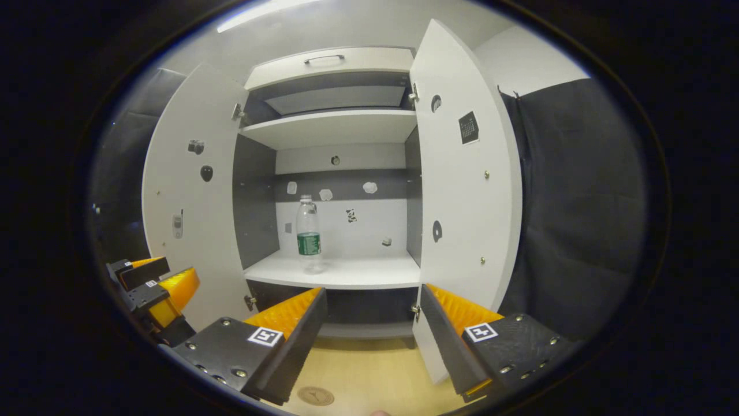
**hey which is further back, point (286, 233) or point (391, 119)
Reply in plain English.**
Of the two, point (286, 233) and point (391, 119), the farther is point (286, 233).

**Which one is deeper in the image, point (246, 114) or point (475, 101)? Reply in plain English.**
For point (475, 101) versus point (246, 114), the deeper object is point (246, 114).

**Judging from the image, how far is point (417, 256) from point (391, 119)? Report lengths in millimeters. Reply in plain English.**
Point (417, 256) and point (391, 119) sit about 428 millimeters from each other.

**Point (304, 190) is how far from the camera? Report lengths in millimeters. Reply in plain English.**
The estimated depth of point (304, 190) from the camera is 623 millimeters.

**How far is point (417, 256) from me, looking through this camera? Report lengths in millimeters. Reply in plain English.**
The depth at point (417, 256) is 494 millimeters.

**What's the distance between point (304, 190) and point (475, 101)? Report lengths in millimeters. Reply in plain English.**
The real-world distance between point (304, 190) and point (475, 101) is approximately 595 millimeters.

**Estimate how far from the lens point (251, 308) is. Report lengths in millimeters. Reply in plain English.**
From the viewpoint of this photo, point (251, 308) is 372 millimeters away.

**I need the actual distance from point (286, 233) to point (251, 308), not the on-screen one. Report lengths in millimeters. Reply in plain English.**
The vector from point (286, 233) to point (251, 308) has a length of 342 millimeters.

